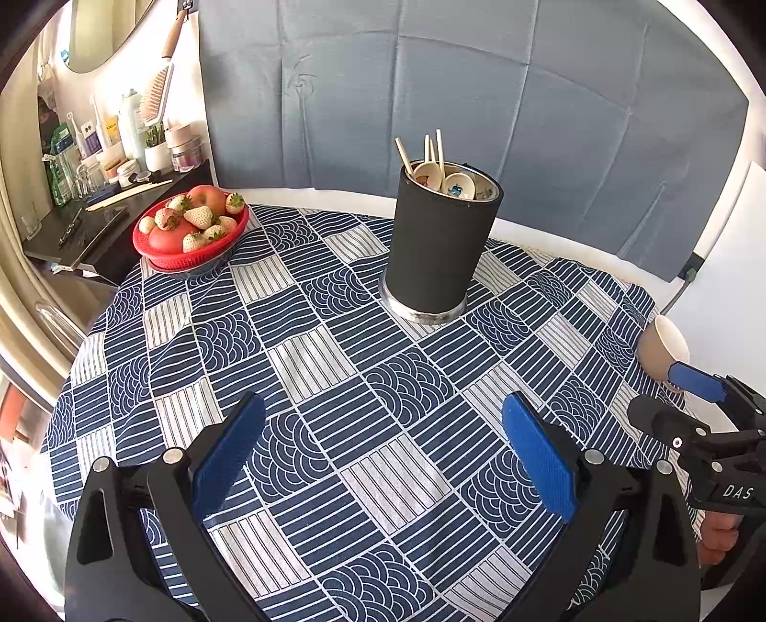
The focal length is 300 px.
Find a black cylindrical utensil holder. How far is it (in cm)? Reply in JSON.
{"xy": [440, 232], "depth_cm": 26.4}
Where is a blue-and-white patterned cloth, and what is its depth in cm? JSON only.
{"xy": [384, 495], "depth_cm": 22.1}
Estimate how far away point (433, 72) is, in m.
0.340
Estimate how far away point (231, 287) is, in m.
0.358
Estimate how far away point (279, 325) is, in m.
0.328
